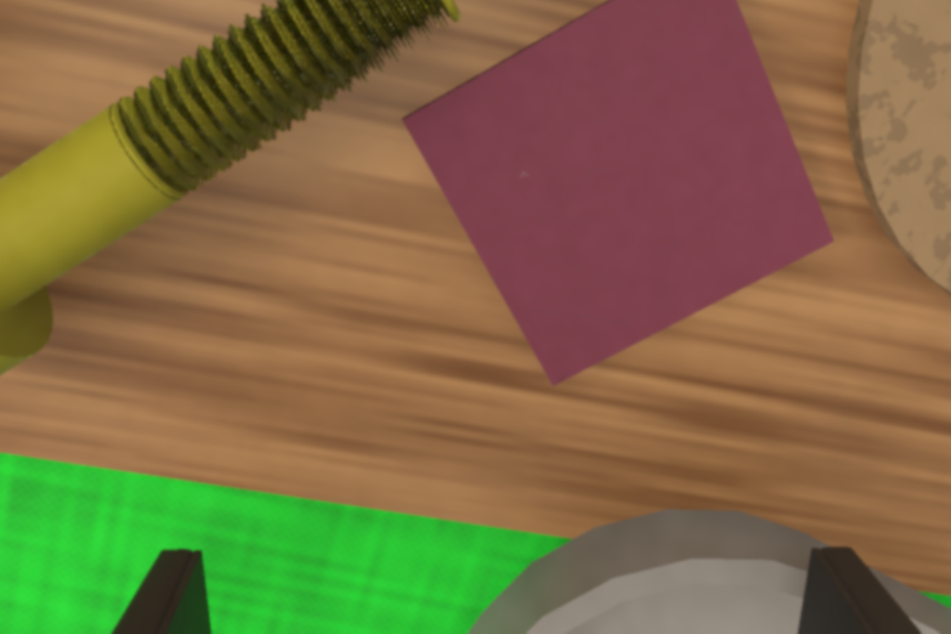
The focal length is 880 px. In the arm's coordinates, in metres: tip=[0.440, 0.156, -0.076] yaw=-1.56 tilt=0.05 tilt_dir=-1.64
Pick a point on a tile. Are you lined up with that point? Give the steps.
Tile: at (623, 170)
Going straight down, the gripper lands at: (494, 545)
Error right in the picture ≈ 0.019 m
Error up in the picture ≈ 0.074 m
Picture right, in the arm's axes = (cos(yaw), sin(yaw)) = (cos(-1.56), sin(-1.56)) = (0.011, -1.000)
Picture up, in the arm's axes = (-sin(yaw), cos(yaw)) = (1.000, 0.011)
Move = error right × picture right + error up × picture up = 0.019 × (0.011, -1.000) + 0.074 × (1.000, 0.011) = (0.074, -0.018) m
Goal = tip + move = (0.440, 0.156) + (0.074, -0.018) = (0.514, 0.138) m
Distance to move = √(0.074² + (-0.018)²) = 0.076 m
Lined up (within 0.02 m)? 0.076 ≥ 0.02, so no
